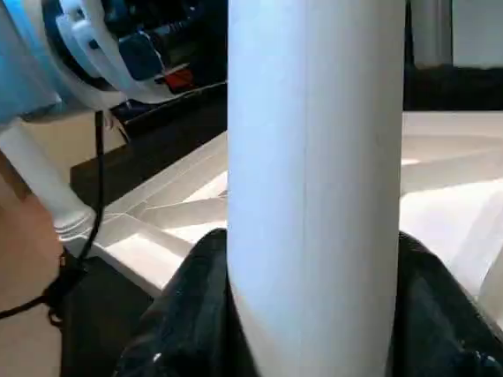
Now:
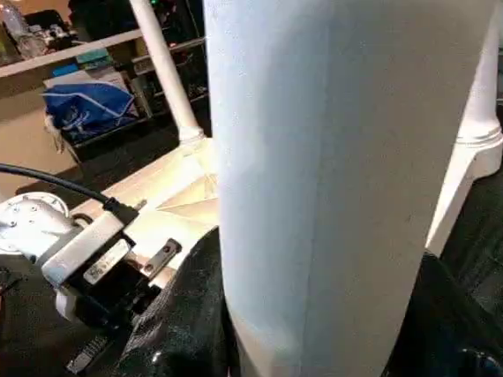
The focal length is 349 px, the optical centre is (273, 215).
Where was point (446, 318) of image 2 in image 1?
on the gripper
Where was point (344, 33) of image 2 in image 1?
out of view
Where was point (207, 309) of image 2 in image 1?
on the gripper
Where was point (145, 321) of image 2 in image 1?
on the gripper
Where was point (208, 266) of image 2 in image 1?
on the gripper
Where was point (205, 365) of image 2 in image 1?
on the gripper
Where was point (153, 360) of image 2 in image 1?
on the gripper
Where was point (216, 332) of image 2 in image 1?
on the gripper
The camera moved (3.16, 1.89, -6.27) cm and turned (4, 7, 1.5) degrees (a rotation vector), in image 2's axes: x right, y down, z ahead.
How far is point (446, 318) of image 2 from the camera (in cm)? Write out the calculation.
In image 1: it moves with the camera, so can't triangulate
Depth by eye: about 6.5 cm
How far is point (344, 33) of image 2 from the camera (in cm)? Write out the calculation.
In image 1: out of view, so can't triangulate
Depth by eye: about 4.0 cm
